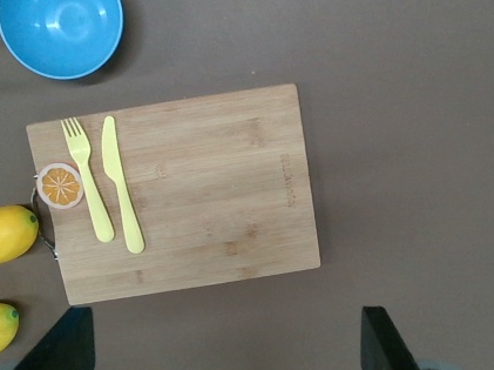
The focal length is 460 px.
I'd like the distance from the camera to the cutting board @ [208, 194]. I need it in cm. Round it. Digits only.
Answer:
56
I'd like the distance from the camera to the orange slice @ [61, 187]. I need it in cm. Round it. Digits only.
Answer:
55
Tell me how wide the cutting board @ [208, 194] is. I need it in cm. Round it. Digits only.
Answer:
24
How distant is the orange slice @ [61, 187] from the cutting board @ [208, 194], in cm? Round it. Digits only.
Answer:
18
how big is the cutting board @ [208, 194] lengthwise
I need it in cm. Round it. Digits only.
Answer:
34
